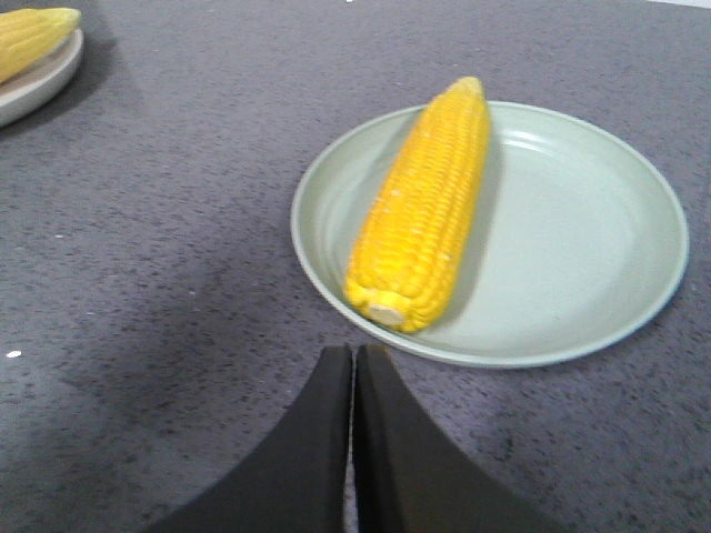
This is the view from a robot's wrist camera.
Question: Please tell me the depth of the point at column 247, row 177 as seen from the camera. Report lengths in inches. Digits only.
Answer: 13.8

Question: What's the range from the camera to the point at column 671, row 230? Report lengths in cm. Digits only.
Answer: 27.8

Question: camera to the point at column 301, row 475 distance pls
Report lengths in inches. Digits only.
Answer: 2.7

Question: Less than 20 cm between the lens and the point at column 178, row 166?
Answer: nope

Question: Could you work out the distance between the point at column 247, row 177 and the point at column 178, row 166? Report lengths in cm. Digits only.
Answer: 4.8

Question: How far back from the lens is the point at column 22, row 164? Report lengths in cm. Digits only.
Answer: 36.6

